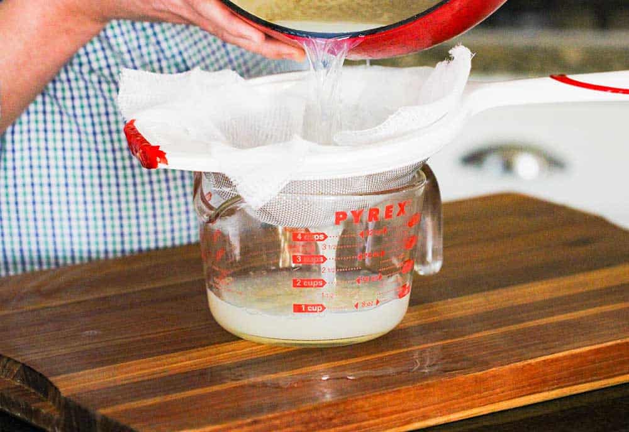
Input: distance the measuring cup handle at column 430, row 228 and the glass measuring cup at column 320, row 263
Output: Estimated: 11 centimeters.
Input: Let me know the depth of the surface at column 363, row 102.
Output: 92 centimeters from the camera.
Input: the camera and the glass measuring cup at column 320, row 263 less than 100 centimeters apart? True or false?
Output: true
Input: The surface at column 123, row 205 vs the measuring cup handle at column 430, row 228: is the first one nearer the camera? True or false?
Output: false
